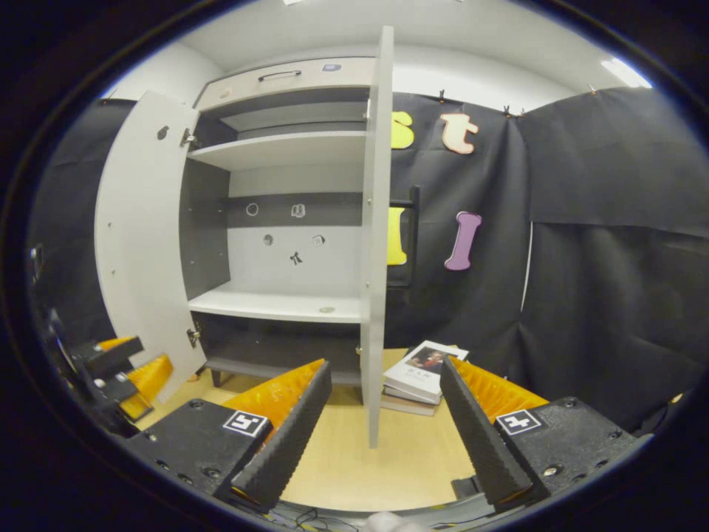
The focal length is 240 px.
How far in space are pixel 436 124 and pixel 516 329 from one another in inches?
48.62

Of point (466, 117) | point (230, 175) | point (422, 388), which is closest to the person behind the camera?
point (422, 388)

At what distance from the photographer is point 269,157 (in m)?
0.568

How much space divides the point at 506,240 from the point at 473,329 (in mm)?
522

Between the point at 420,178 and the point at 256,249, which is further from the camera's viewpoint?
the point at 420,178

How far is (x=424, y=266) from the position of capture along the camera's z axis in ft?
3.272

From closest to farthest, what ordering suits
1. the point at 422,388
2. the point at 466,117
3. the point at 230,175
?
the point at 422,388
the point at 230,175
the point at 466,117

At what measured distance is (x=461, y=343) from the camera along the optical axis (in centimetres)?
106.5

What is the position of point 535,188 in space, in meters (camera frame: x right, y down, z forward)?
(0.826, -0.421, 0.804)

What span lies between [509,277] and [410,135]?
2.913 ft

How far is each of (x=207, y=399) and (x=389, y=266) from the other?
0.916 m

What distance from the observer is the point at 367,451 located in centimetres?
39.9

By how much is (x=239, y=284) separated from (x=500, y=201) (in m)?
1.152

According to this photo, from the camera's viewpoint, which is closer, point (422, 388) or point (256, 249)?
point (422, 388)

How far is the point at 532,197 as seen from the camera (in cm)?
83.3

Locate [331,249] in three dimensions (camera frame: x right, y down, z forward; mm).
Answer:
(-70, -58, 730)

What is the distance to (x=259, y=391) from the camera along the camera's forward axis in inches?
3.90

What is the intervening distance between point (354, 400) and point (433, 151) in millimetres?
1129

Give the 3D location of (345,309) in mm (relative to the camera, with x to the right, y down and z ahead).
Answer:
(-23, 119, 559)

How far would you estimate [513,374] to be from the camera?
971 mm

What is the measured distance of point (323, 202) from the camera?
698 millimetres

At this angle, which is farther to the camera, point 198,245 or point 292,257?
point 292,257

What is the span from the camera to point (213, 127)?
1.608 feet
